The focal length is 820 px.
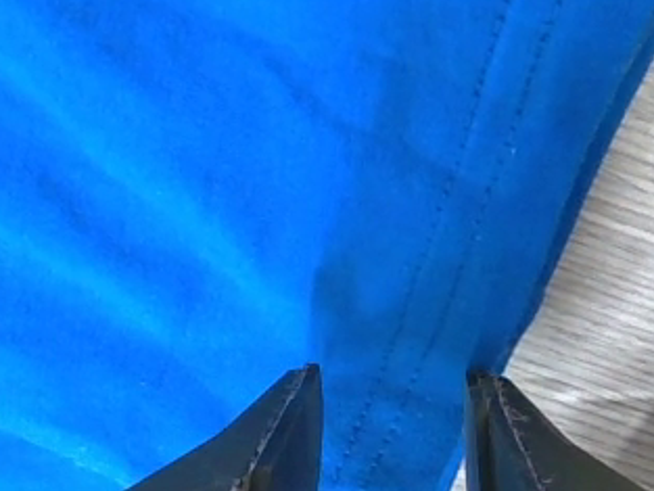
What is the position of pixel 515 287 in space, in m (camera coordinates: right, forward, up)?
(0.034, 0.145, -0.008)

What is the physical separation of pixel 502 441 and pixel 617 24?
0.06 meters

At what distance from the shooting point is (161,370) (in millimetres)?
168

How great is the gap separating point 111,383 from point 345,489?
5.3cm

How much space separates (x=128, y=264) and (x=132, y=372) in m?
0.03

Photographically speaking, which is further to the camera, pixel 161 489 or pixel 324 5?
pixel 324 5

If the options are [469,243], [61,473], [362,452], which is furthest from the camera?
[61,473]

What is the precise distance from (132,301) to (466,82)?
0.250ft

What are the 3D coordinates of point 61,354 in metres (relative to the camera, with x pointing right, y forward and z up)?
(-0.053, 0.170, -0.022)

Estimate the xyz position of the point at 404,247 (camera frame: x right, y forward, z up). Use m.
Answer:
(0.014, 0.143, 0.000)

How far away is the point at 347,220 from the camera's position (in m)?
0.14

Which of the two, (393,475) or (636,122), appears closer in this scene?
(636,122)

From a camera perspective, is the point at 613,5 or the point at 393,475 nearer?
the point at 613,5

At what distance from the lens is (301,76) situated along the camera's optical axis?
0.13 meters

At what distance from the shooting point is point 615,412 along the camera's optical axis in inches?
6.36

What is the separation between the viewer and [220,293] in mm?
156

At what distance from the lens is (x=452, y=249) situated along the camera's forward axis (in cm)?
14.2

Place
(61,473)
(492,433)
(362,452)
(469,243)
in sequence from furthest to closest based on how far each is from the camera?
(61,473)
(362,452)
(469,243)
(492,433)

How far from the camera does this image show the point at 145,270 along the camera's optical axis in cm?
15.6

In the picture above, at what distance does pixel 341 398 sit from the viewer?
0.527 feet

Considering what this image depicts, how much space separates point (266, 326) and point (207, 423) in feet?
0.10

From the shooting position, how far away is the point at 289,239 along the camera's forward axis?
14.6cm

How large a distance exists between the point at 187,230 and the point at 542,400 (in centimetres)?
7.8
